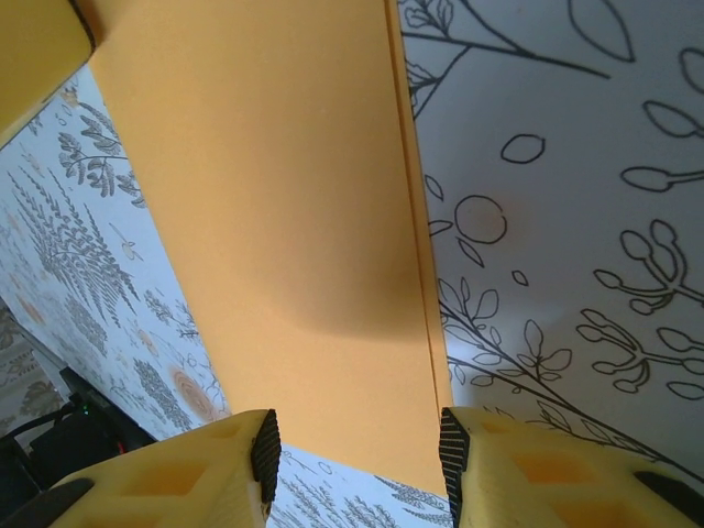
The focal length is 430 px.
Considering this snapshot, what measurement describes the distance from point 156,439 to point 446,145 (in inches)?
15.19

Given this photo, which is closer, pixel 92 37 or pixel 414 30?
pixel 414 30

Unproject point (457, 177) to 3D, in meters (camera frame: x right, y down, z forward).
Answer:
(0.017, -0.014, 0.070)

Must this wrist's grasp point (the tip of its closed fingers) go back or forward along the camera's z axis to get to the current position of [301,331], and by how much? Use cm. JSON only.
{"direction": "forward", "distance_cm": 3.0}

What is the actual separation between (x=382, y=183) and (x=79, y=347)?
39.4cm

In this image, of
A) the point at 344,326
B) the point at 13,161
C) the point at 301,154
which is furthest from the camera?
the point at 13,161

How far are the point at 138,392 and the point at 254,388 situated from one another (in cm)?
19.1

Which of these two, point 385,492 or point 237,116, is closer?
point 237,116

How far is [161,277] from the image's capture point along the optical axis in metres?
0.172

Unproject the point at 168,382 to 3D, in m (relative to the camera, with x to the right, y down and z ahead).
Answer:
(-0.106, 0.068, 0.243)

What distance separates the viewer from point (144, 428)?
369 millimetres

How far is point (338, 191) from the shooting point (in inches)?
3.45

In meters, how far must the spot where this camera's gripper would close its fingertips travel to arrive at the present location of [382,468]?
0.050

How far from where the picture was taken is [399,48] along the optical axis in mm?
65

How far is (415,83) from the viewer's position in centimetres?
6.6

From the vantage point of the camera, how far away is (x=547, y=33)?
53 millimetres

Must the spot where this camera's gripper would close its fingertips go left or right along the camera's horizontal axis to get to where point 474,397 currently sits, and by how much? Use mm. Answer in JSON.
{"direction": "right", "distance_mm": 25}

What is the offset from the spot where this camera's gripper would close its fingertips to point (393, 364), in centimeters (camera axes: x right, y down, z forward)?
(0.8, -1.1, 1.1)

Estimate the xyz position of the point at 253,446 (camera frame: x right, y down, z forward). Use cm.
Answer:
(-1.8, 3.1, 7.4)

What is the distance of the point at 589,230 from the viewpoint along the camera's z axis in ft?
0.200

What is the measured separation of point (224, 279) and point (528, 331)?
9.5cm

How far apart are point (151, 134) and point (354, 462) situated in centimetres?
12.1

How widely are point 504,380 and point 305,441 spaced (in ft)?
0.331

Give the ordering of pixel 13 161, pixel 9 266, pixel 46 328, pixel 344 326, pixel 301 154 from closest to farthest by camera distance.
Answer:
pixel 301 154 < pixel 344 326 < pixel 13 161 < pixel 9 266 < pixel 46 328

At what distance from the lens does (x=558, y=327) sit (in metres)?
0.072

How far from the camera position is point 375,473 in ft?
0.456
